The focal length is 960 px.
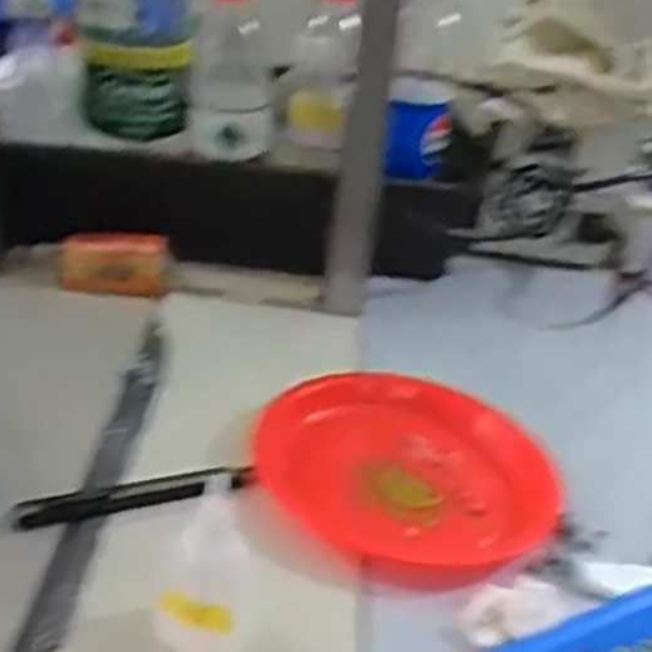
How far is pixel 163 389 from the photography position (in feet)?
2.049

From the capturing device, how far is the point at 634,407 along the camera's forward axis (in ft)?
2.383

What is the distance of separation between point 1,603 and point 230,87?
45.3 centimetres

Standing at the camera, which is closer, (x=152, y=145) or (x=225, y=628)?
(x=225, y=628)

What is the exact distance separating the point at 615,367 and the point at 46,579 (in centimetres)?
47.8

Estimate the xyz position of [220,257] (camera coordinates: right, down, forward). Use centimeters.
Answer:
(-8.8, -5.8, 81.9)

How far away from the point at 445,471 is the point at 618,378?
21.3cm

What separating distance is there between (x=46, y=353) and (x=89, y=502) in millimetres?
237

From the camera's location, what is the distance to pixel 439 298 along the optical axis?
79.3 cm

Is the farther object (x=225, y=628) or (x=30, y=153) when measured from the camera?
(x=30, y=153)

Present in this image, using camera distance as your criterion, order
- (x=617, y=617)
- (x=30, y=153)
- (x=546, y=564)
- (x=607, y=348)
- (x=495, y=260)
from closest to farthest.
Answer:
(x=617, y=617) → (x=546, y=564) → (x=30, y=153) → (x=607, y=348) → (x=495, y=260)

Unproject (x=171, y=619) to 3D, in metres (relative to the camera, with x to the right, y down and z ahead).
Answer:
(-0.071, 0.135, 0.443)

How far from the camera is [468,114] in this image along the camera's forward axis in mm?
833

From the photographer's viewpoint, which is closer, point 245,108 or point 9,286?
point 9,286

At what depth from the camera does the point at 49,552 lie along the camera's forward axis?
0.477 metres

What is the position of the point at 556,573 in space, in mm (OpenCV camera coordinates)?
(128, 137, 524)

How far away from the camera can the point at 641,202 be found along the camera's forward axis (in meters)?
0.895

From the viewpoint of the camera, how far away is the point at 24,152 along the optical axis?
0.697m

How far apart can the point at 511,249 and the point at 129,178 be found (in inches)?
13.73

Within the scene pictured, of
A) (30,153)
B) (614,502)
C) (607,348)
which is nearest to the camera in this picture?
(614,502)

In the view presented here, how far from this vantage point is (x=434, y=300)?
31.03 inches

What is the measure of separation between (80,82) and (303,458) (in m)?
0.402

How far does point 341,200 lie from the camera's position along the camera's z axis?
2.406ft
